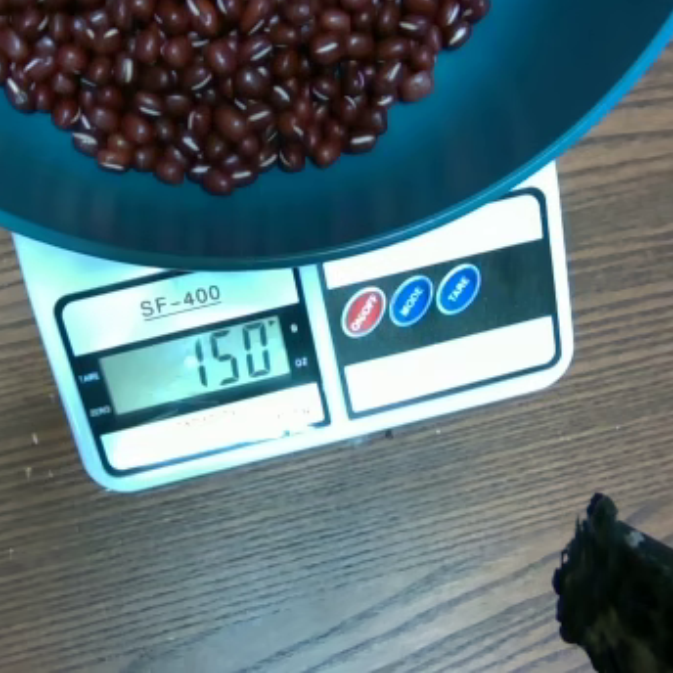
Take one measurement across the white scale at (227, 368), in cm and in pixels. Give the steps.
Actual size ≈ 15.2 cm
Edges: (52, 367), (568, 297)
Apparent size = √((568 - 52)² + (367 - 297)²) = 521 px
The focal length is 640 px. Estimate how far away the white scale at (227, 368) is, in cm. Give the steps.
Distance = focal length · actual size / apparent size = 640 · 15.2 / 521 = 18.7 cm
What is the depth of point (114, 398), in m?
0.18
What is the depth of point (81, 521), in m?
0.20
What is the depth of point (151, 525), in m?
0.20
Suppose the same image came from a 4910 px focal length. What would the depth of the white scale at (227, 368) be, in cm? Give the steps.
Distance = focal length · actual size / apparent size = 4910 · 15.2 / 521 = 143.2 cm
